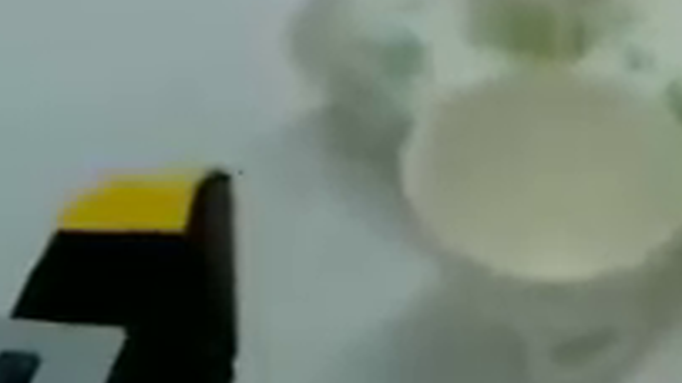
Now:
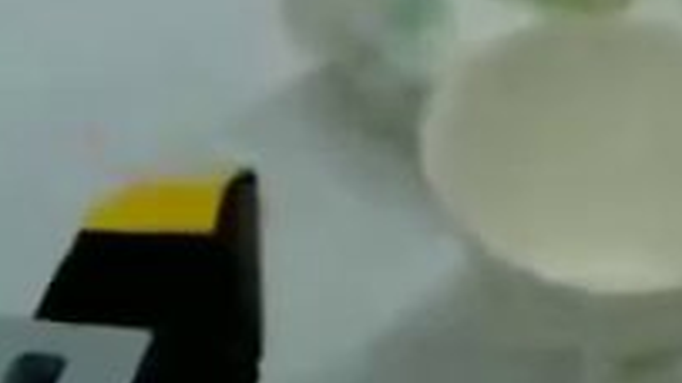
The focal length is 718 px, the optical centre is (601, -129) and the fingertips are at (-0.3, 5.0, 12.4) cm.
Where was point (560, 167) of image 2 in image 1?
[510, 189]
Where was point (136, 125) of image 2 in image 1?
[140, 154]
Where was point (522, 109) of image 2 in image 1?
[486, 146]
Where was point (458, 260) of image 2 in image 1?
[436, 277]
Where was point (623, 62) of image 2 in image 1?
[564, 112]
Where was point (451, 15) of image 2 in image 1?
[430, 63]
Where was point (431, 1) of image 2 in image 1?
[416, 51]
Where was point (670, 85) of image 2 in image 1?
[600, 131]
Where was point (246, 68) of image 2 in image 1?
[254, 102]
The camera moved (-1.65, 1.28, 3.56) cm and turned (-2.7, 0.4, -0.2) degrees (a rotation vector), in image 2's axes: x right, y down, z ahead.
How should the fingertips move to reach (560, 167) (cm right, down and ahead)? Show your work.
Same point in image 1: (510, 189)
Lens distortion: too large to triangulate
Estimated depth ≈ 13.1 cm
Right of the camera ≈ -0.8 cm
Down from the camera ≈ 5.8 cm
Offset = (right, down, depth) − fingertips = (-0.8, 5.8, 13.1) − (-0.3, 5.0, 12.4) = (-0.5, 0.8, 0.7) cm
Between the fingers? maybe
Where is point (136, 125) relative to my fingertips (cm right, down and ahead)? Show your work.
Same point in image 1: (140, 154)
Lens distortion: too large to triangulate
Estimated depth ≈ 21.2 cm
Right of the camera ≈ -17.2 cm
Down from the camera ≈ 9.4 cm
Offset = (right, down, depth) − fingertips = (-17.2, 9.4, 21.2) − (-0.3, 5.0, 12.4) = (-16.9, 4.4, 8.8) cm
Between the fingers? no
